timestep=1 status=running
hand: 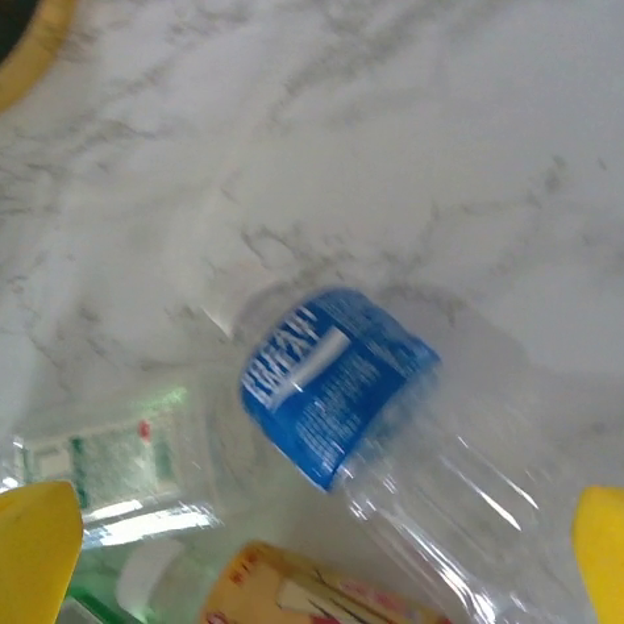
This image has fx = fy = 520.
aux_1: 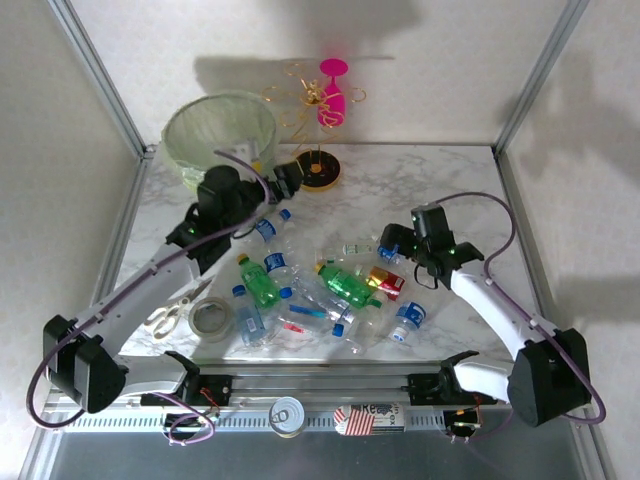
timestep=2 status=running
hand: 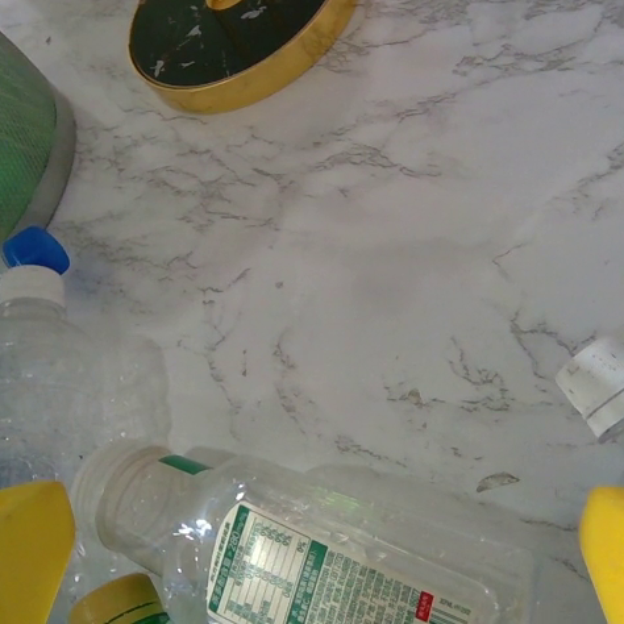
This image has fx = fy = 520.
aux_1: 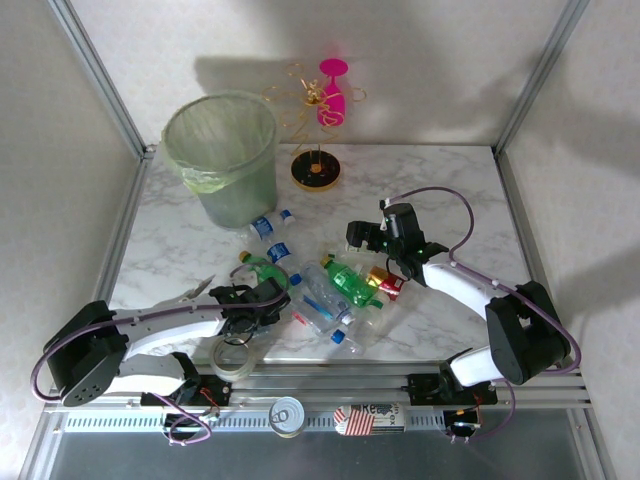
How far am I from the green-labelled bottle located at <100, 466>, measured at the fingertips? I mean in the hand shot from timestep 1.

Approximately 124 millimetres

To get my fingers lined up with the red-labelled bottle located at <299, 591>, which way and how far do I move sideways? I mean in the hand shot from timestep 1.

Left: 9 millimetres

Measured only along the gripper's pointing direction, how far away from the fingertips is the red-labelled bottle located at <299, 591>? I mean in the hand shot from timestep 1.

Approximately 50 millimetres

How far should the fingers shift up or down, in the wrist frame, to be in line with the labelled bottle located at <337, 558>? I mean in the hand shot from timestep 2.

Down: 43 millimetres

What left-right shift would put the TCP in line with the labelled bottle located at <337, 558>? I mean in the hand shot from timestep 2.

Right: 3 millimetres

